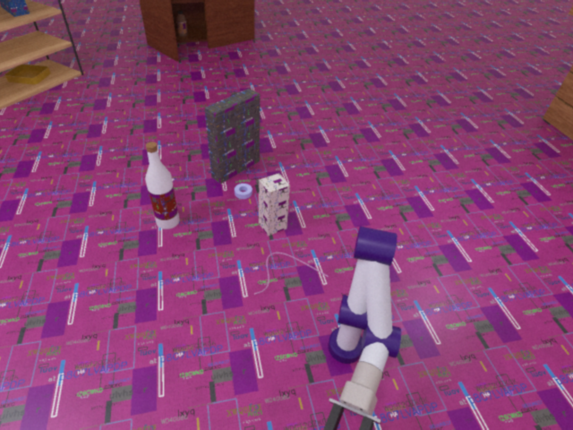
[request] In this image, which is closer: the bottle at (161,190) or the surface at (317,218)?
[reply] bottle at (161,190)
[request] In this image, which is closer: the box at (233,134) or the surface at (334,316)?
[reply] surface at (334,316)
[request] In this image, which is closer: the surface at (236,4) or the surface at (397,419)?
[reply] surface at (397,419)
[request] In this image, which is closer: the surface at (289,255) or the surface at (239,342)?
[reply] surface at (239,342)
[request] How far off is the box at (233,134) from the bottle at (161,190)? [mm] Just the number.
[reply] 343
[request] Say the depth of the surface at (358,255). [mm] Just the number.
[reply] 771
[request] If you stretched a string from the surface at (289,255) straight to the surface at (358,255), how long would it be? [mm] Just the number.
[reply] 465
